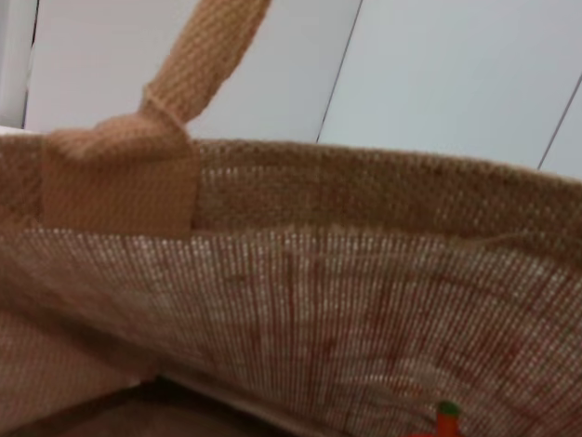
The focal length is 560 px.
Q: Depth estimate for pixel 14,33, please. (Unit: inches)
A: 28.9 inches
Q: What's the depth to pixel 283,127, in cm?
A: 84.9 centimeters
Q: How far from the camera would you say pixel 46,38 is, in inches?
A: 29.6 inches
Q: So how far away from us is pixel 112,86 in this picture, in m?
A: 0.795 meters
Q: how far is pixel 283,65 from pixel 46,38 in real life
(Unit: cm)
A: 32.2 centimeters
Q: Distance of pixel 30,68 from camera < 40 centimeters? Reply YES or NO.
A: NO
